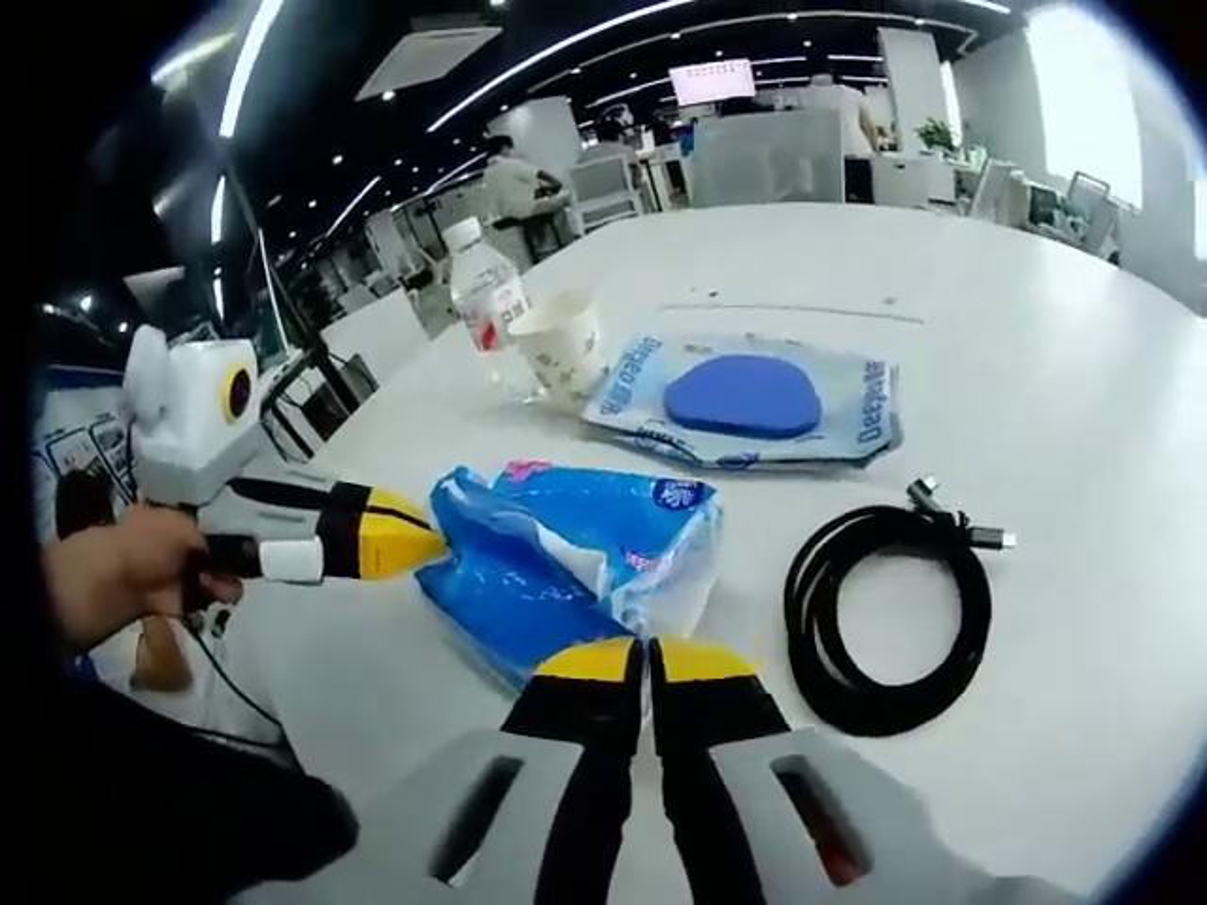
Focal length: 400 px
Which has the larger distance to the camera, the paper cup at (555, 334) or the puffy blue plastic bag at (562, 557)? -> That's the paper cup.
